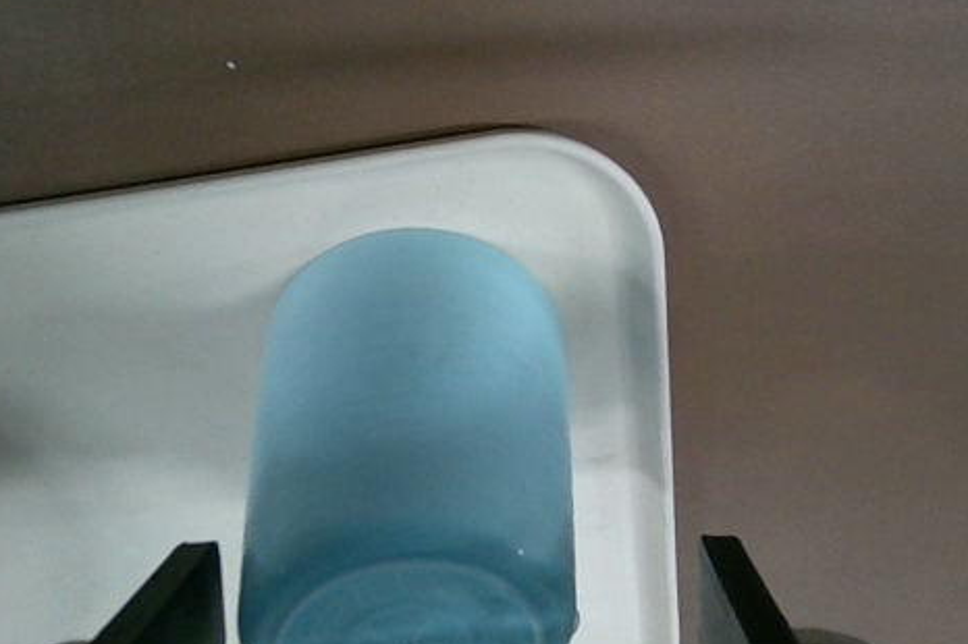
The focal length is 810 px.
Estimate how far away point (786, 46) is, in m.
0.18
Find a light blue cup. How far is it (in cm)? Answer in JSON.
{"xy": [410, 609], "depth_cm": 12.3}
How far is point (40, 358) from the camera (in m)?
0.19
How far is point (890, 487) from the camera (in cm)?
25.0
